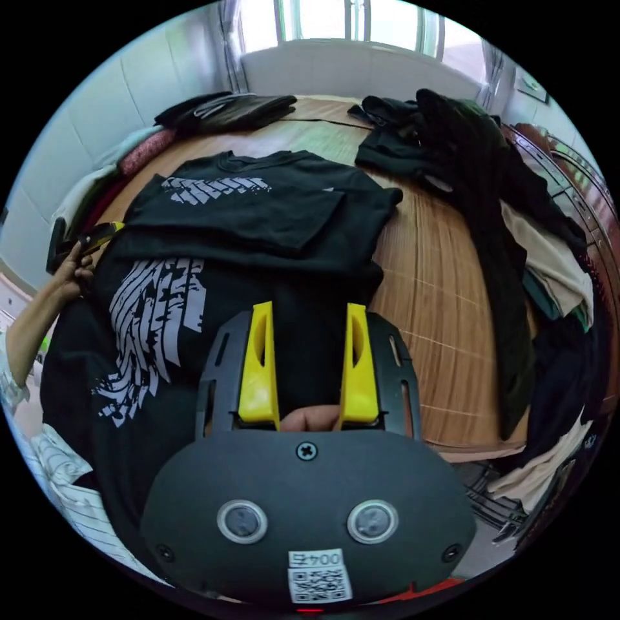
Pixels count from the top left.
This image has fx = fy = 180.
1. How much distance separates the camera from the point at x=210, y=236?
20.0 cm
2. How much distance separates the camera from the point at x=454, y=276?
19.4 cm
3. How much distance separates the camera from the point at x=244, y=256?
18.6 cm
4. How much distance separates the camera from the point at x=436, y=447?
12.8 cm
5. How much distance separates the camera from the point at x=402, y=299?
18.5 cm
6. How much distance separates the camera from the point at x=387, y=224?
22.6 cm
